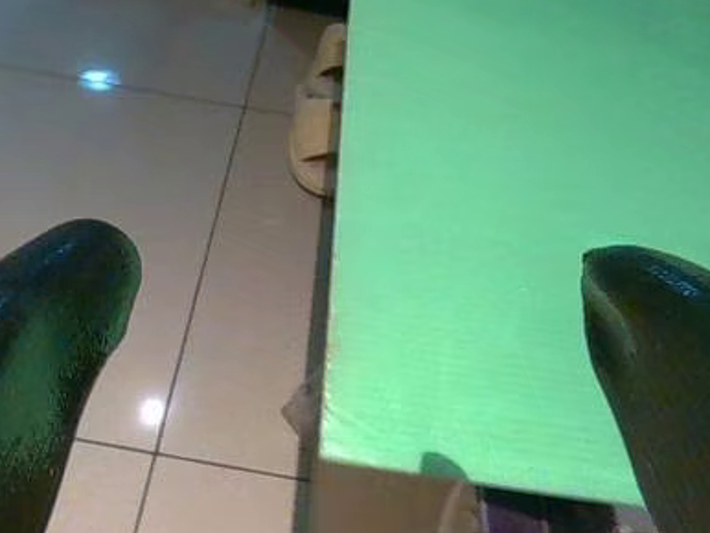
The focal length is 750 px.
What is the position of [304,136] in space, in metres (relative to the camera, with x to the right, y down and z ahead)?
(-0.069, -0.174, 0.987)

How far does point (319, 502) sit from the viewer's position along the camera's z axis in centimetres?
71.1

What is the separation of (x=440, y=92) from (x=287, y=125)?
74.8cm

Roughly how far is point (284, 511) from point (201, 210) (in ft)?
1.26

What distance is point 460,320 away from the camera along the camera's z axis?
25.7cm

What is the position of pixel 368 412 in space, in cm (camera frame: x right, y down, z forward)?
(0.4, 4.4, 23.1)

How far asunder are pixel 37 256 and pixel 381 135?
23.0cm

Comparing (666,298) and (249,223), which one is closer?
(666,298)

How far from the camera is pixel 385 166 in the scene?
0.29m

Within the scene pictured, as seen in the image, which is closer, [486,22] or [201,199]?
[486,22]

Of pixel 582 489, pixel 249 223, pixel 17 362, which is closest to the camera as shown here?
pixel 17 362

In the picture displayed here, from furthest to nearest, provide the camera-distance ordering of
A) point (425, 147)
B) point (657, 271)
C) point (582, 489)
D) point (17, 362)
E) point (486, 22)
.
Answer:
point (486, 22)
point (425, 147)
point (582, 489)
point (657, 271)
point (17, 362)

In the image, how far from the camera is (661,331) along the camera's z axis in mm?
87

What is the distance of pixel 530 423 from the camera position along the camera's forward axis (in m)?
0.24

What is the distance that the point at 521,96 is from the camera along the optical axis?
0.33 metres

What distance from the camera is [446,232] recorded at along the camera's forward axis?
0.28 metres

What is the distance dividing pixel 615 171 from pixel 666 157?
1.18 inches

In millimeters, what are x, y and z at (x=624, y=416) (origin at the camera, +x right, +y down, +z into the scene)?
(33, 18, 96)

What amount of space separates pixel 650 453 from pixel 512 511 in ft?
0.58

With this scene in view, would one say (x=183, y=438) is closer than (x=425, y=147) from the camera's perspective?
No

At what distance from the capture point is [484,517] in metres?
0.25

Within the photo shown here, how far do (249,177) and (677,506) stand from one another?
0.93m

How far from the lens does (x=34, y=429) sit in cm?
7.4
